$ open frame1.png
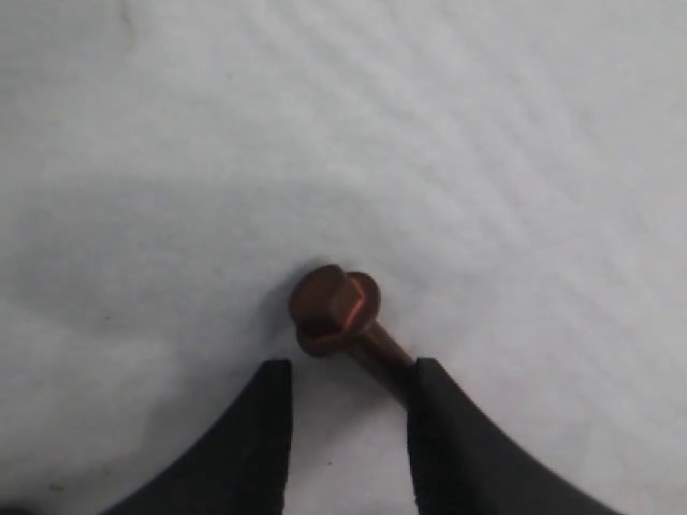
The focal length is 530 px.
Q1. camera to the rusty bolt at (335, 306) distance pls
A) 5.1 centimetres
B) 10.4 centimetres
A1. B

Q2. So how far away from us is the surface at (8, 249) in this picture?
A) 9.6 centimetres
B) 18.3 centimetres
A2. A

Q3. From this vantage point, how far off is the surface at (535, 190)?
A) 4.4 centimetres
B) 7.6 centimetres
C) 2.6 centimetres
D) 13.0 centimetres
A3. D

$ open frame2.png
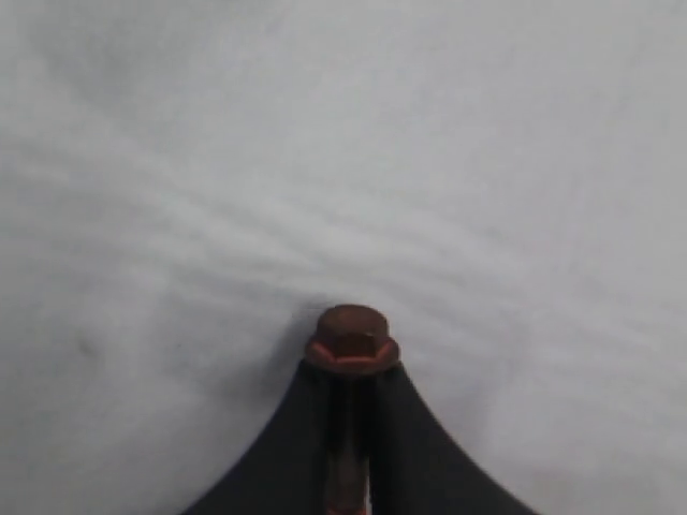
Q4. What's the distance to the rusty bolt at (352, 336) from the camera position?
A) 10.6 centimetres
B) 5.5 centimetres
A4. A

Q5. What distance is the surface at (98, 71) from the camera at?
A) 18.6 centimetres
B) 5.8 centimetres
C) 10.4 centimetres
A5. C

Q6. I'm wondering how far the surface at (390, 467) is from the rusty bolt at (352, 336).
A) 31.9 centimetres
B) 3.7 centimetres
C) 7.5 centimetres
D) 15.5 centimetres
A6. B

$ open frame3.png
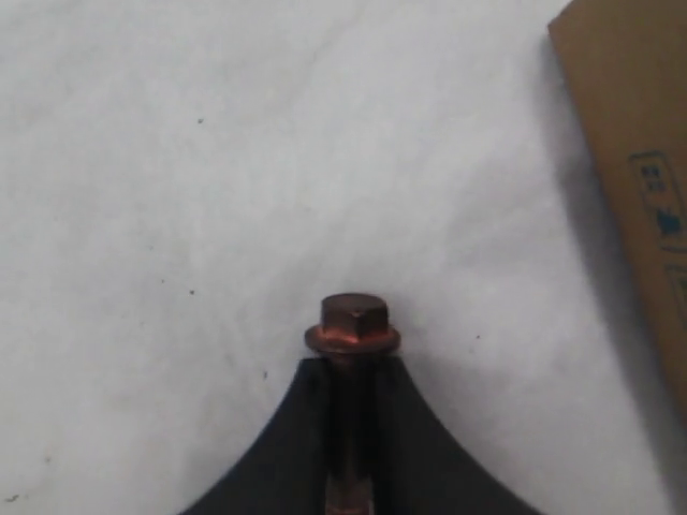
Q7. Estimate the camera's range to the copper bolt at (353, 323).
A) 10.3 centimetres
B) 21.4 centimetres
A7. A

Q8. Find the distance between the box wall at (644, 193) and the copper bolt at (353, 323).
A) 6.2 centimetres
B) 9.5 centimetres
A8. A

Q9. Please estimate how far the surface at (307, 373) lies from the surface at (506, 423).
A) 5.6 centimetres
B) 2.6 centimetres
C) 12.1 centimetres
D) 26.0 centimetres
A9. A

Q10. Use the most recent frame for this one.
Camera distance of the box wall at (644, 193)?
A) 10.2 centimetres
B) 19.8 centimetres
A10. A

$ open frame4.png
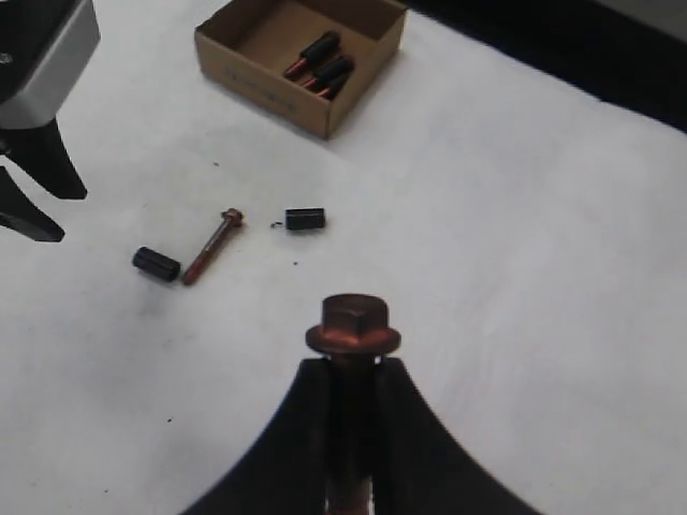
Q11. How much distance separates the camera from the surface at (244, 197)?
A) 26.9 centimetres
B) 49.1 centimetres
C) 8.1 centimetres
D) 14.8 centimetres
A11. B

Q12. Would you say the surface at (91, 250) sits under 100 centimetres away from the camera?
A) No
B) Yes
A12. B

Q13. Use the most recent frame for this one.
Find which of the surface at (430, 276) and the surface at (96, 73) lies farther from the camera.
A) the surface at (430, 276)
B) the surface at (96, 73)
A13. B

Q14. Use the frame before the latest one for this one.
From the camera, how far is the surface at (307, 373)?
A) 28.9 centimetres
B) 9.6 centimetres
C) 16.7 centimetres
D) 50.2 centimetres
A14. B

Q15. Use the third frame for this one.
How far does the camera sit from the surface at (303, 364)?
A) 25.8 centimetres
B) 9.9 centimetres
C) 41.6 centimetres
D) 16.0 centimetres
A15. B

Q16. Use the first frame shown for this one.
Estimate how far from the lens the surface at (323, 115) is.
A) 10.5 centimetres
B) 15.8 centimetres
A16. A

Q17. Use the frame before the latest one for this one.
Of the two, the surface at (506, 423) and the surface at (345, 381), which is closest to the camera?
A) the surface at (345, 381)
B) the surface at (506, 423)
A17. A

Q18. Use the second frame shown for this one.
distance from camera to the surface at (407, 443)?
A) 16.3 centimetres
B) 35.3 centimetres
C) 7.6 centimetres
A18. C

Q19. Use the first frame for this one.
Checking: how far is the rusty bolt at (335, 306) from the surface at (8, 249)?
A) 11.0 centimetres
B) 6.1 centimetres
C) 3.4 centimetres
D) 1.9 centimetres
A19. B

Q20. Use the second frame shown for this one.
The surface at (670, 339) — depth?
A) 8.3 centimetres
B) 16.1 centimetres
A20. B

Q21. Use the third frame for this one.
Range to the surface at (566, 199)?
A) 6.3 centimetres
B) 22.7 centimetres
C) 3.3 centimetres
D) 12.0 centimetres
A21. D

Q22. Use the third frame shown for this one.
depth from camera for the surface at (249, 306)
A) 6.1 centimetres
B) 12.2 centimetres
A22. B

